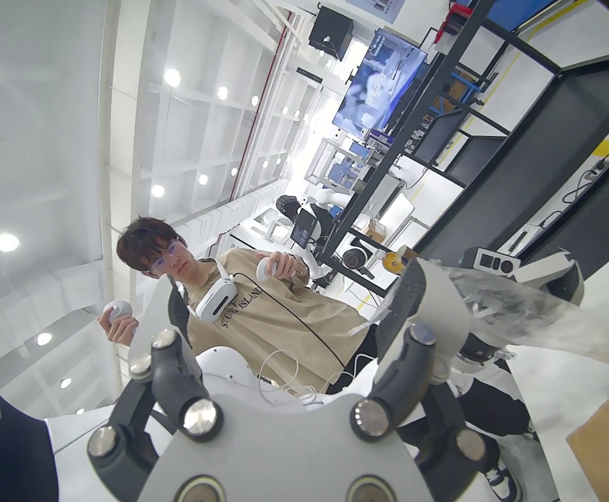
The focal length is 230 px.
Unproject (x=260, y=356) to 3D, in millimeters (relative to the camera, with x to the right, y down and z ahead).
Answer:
(-118, 313, 647)

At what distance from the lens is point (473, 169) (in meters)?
1.304

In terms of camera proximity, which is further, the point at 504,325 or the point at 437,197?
the point at 437,197

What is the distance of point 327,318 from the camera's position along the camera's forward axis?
68.3cm

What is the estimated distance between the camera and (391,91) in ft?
7.577

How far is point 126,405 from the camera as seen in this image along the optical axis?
2.63 inches

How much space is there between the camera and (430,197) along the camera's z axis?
2.352m

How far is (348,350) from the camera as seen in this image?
2.122 feet

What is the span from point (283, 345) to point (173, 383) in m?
0.636

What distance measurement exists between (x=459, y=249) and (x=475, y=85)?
2.877 meters

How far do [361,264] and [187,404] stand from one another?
1311 mm

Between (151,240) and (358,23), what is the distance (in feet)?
10.400

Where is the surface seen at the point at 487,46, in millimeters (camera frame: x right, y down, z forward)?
(2067, -2237, 2327)

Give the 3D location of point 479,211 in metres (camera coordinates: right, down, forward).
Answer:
(0.518, -0.100, 0.656)

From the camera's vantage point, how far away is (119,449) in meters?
0.056

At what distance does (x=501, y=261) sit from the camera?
308mm

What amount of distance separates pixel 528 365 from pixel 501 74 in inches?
125.30

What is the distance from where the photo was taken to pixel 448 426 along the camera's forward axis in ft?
0.220

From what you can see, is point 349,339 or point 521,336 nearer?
point 521,336

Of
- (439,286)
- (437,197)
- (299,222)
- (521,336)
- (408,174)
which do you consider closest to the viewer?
(439,286)

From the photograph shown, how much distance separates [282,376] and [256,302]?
218mm

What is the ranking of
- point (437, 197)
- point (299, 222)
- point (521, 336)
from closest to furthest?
1. point (521, 336)
2. point (299, 222)
3. point (437, 197)
